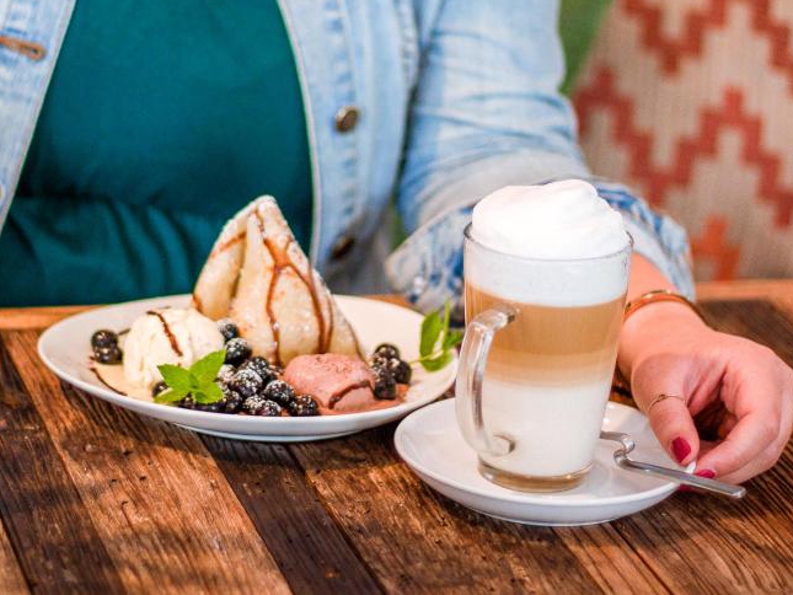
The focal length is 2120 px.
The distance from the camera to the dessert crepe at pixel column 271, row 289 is 47.0 inches.
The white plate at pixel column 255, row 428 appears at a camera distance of 43.9 inches.
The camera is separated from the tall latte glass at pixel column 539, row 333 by 41.7 inches.
